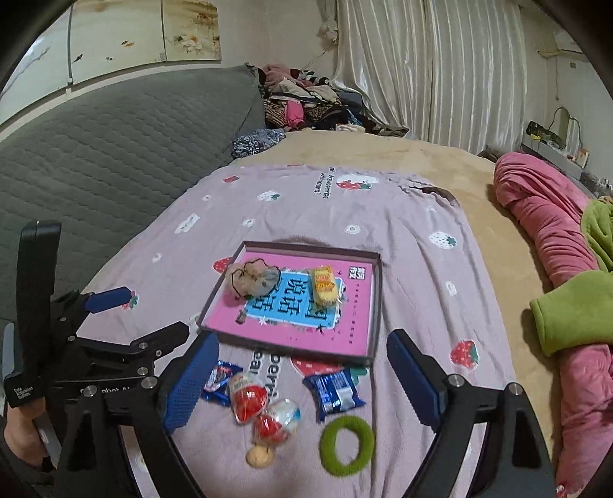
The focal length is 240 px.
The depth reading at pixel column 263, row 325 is 15.8 inches.
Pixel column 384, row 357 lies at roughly 13.1 inches from the camera.
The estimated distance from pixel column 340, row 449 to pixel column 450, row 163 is 49.8 inches.
